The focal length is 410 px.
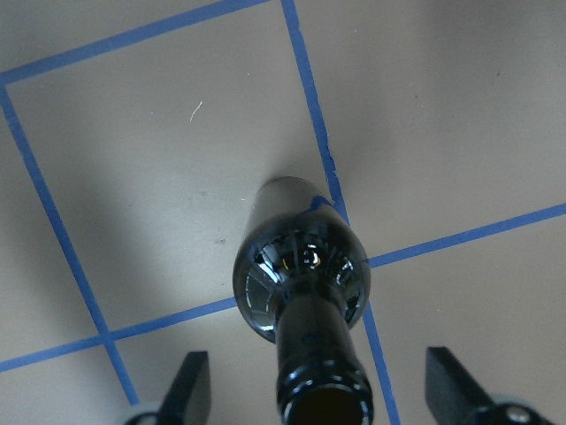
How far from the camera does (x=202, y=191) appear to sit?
1.153 feet

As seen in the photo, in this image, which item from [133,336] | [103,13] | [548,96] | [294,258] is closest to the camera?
[294,258]

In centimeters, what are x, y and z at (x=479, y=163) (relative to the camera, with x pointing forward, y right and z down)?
(35.3, 16.5, -4.0)

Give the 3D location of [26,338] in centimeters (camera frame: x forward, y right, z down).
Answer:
(38.0, -24.4, 12.0)

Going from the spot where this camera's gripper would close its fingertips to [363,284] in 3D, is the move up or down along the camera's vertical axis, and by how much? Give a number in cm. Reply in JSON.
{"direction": "up", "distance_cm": 2.2}

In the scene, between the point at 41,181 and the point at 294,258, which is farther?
the point at 41,181

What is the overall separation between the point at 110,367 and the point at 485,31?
445mm

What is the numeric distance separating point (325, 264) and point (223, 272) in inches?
7.83

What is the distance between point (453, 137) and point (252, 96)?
0.566 feet

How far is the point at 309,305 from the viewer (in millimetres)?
167

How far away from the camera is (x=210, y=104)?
1.096 feet

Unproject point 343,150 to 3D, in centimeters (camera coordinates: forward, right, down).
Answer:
(34.6, 4.7, -5.0)

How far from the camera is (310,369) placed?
0.13 meters

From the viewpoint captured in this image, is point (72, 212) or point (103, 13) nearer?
point (103, 13)

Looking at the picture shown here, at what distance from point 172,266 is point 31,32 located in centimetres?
21.8

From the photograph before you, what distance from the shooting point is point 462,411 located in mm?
118

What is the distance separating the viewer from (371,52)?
0.33 m

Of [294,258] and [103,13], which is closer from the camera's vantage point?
[294,258]

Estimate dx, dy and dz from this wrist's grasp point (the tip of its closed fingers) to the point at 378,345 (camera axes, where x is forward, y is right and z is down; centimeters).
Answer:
(23.2, 7.6, 7.0)

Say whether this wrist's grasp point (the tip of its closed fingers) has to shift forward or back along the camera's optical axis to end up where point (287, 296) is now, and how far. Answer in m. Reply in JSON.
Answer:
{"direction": "forward", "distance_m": 0.020}

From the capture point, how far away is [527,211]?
1.195 feet

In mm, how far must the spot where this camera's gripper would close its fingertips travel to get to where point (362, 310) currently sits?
62

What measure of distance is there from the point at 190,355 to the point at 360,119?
0.25 meters

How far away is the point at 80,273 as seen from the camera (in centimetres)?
36.6

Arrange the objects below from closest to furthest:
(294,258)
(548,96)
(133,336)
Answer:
(294,258)
(548,96)
(133,336)

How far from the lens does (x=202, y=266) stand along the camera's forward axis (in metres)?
0.37

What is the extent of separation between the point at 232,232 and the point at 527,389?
1.102 ft
